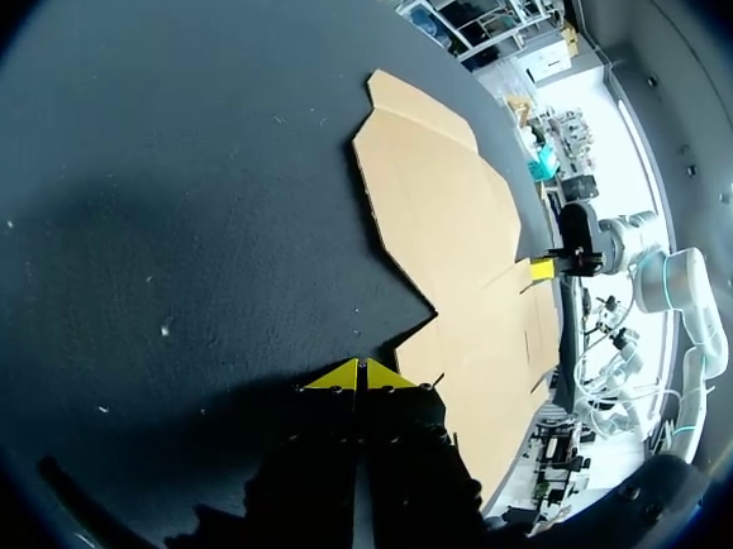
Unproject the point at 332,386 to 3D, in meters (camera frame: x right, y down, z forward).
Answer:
(-0.011, 0.038, 0.083)

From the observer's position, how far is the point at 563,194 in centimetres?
326.3

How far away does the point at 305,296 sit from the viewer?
0.099 metres

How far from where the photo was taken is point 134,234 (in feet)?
0.194

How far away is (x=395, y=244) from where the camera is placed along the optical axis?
0.136 metres

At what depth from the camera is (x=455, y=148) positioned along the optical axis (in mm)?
221

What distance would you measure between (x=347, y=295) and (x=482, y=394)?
143mm

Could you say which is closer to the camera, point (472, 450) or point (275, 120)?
point (275, 120)

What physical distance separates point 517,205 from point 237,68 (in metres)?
0.399

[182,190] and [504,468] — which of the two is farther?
[504,468]

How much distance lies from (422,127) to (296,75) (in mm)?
112

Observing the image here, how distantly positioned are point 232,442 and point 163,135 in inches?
4.33

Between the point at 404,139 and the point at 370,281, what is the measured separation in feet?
0.348

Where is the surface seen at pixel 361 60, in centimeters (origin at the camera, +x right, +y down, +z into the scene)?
(-0.4, -16.4, 15.6)

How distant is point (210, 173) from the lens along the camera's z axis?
0.260ft

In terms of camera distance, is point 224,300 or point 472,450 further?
point 472,450

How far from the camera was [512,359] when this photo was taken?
223 millimetres

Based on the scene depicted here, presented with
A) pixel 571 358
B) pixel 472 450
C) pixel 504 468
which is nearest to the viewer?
pixel 472 450

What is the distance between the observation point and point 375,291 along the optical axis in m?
0.123

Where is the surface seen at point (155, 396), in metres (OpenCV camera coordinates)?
(-0.063, 0.038, 0.055)

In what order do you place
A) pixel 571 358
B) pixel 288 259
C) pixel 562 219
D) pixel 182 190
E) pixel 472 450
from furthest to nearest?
1. pixel 571 358
2. pixel 562 219
3. pixel 472 450
4. pixel 288 259
5. pixel 182 190

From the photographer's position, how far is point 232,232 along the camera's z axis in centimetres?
8.3

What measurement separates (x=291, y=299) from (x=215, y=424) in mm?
53
